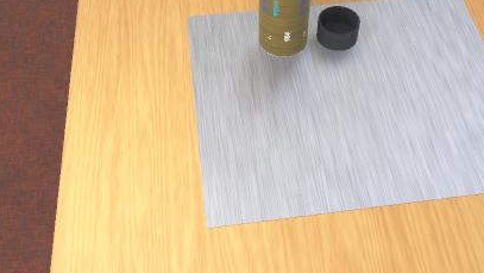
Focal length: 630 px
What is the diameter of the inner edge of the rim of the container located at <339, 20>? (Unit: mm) 53
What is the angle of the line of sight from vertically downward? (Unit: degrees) 37
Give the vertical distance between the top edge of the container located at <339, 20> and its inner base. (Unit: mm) 28
